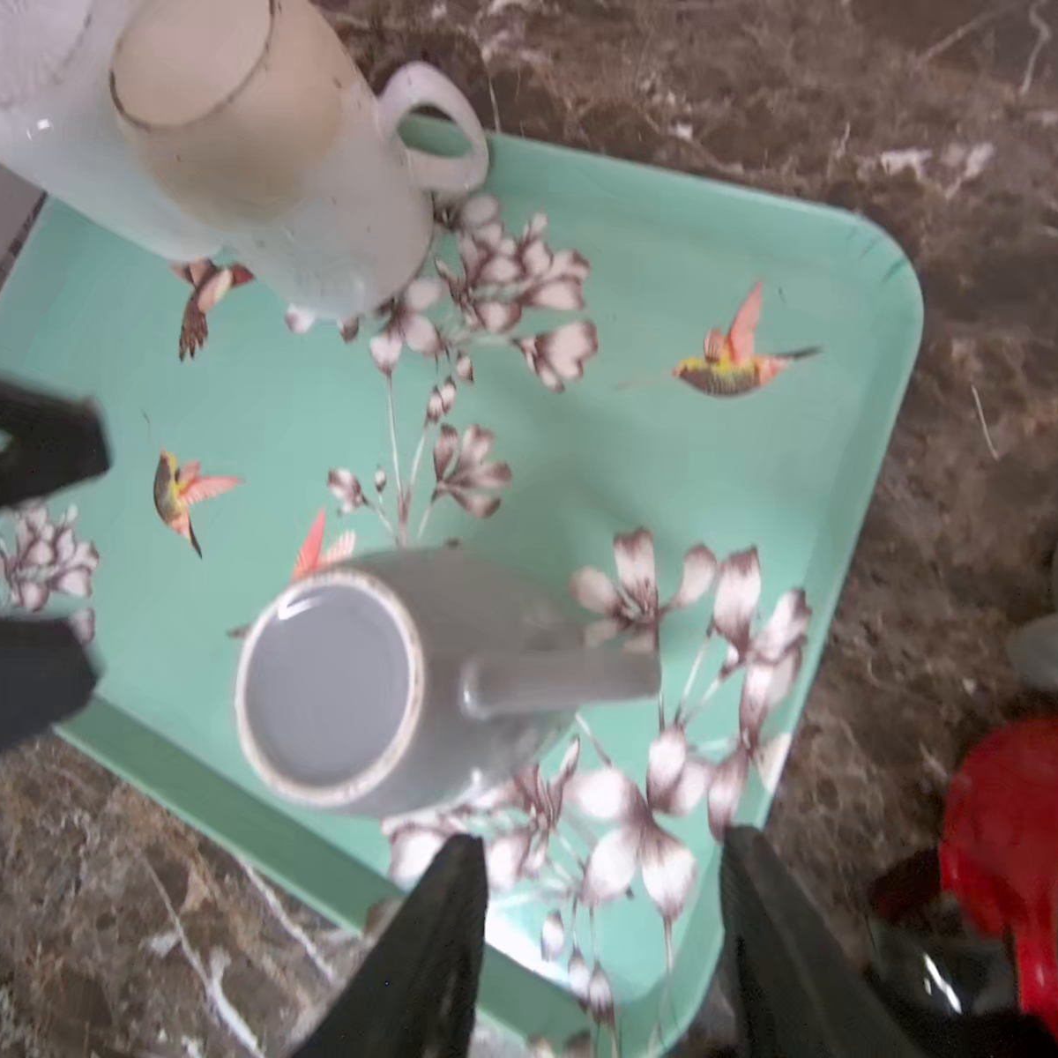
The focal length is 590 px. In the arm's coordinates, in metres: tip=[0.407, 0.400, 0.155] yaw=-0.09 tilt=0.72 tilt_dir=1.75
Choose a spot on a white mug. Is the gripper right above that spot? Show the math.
White mug: at (31, 49)
Going straight down, the gripper lands at: (677, 749)
Gap right in the picture ≈ -0.237 m
Gap up in the picture ≈ 0.251 m
Picture right, in the arm's axes = (cos(yaw), sin(yaw)) = (cos(-0.09), sin(-0.09)) = (0.996, -0.090)
Picture up, in the arm's axes = (-sin(yaw), cos(yaw)) = (0.090, 0.996)
Move = gap right × picture right + gap up × picture up = -0.237 × (0.996, -0.090) + 0.251 × (0.090, 0.996) = (-0.213, 0.271) m
New position = tip + move = (0.407, 0.400) + (-0.213, 0.271) = (0.194, 0.671) m
Length of the move = √((-0.213)² + 0.271²) = 0.345 m
Lined up (within 0.02 m)? 0.345 ≥ 0.02, so no
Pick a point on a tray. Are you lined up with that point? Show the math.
Tray: at (741, 479)
Going straight down, the gripper lands at: (677, 749)
Gap right in the picture ≈ 0.029 m
Gap up in the picture ≈ 0.096 m
Picture right, in the arm's axes = (cos(yaw), sin(yaw)) = (cos(-0.09), sin(-0.09)) = (0.996, -0.090)
Picture up, in the arm's axes = (-sin(yaw), cos(yaw)) = (0.090, 0.996)
Move = gap right × picture right + gap up × picture up = 0.029 × (0.996, -0.090) + 0.096 × (0.090, 0.996) = (0.038, 0.093) m
New position = tip + move = (0.407, 0.400) + (0.038, 0.093) = (0.445, 0.493) m
Length of the move = √(0.038² + 0.093²) = 0.100 m
Lined up (within 0.02 m)? 0.100 ≥ 0.02, so no
